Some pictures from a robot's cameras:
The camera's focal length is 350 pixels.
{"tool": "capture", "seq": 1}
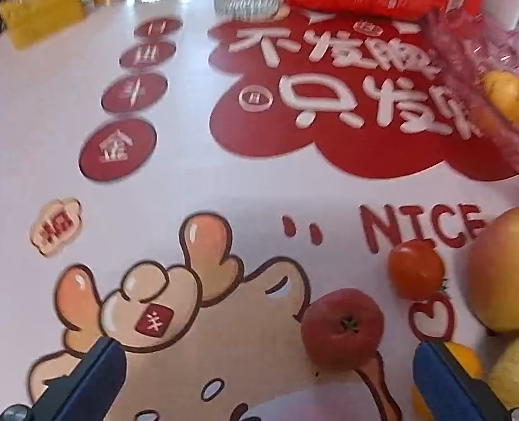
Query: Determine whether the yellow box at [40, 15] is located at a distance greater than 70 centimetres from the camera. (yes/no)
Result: No
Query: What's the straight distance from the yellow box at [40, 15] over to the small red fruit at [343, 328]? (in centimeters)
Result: 47.8 centimetres
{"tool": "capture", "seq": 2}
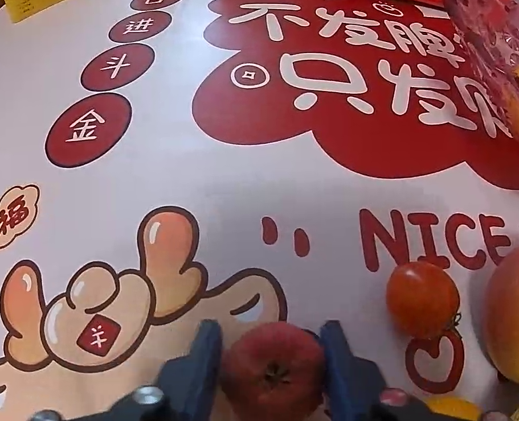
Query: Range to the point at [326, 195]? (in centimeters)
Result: 16.5 centimetres
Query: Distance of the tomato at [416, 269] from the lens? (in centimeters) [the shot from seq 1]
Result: 15.0 centimetres
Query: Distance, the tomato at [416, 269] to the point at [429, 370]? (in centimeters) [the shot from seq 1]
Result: 6.5 centimetres
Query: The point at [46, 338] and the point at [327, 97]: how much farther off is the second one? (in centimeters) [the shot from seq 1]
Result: 12.0 centimetres
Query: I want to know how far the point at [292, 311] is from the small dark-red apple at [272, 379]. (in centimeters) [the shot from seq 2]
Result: 4.1 centimetres
